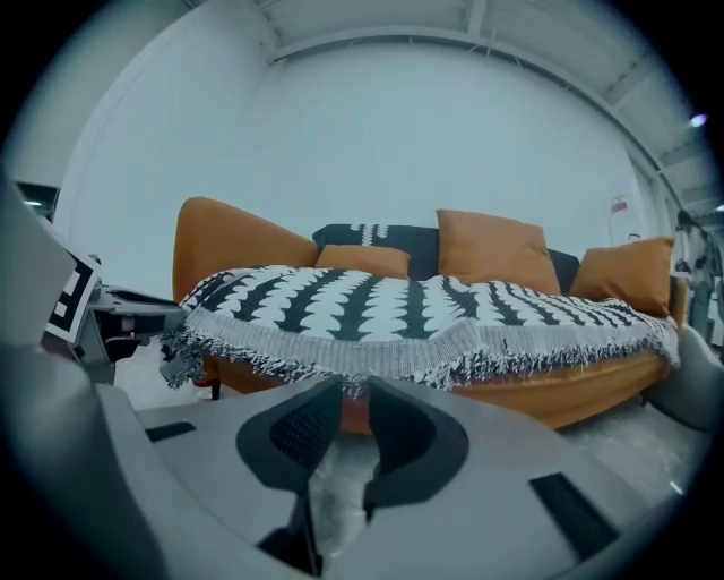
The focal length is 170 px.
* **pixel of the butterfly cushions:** not in this picture
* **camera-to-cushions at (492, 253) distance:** 513 mm
